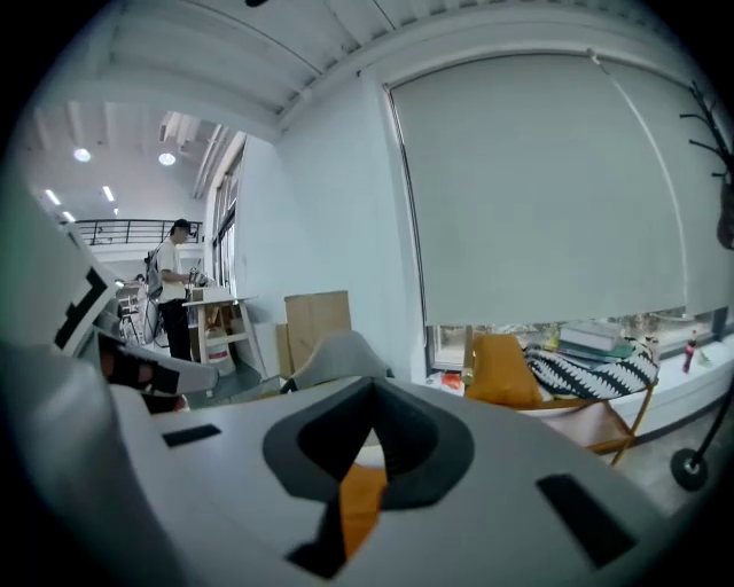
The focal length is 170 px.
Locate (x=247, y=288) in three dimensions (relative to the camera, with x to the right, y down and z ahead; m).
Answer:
(-1.492, -0.063, 1.813)

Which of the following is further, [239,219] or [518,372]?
[239,219]

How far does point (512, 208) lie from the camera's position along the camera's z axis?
0.654 m

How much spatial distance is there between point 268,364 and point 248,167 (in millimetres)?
2517

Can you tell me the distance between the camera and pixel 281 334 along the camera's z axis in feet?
4.470

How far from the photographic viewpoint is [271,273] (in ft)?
4.744

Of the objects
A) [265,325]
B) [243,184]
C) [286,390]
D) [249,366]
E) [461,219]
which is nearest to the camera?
[286,390]

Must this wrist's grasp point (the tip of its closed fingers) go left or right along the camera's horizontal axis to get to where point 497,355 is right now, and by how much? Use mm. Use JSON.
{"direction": "right", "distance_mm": 370}

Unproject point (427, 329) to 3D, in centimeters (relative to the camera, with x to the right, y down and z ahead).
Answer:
(32.2, 21.1, 97.8)

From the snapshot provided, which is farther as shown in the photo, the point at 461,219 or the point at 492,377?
the point at 461,219

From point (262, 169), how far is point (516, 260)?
8.060ft

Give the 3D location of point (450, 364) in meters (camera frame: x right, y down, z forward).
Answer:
(0.481, 0.434, 0.975)

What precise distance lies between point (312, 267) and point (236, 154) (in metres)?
4.916

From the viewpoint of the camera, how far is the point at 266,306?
5.059ft

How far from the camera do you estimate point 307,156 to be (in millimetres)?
1096

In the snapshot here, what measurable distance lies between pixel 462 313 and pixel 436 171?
801mm

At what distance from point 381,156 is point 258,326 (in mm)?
1519

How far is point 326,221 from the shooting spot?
3.368 feet

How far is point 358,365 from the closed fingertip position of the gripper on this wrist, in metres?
0.861

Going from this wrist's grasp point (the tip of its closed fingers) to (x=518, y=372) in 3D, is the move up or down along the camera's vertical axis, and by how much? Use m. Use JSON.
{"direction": "down", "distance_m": 0.144}

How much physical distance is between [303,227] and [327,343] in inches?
32.37

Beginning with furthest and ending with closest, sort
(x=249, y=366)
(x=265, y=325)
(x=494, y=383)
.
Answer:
(x=249, y=366) → (x=265, y=325) → (x=494, y=383)

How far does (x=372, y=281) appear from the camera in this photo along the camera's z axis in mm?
886

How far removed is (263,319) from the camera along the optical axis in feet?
5.291

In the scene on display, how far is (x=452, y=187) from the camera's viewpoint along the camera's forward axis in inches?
31.38

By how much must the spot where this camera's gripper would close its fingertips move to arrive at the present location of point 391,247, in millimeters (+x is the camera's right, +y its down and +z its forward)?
(97, -268, 674)

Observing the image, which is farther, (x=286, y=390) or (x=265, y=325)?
(x=265, y=325)
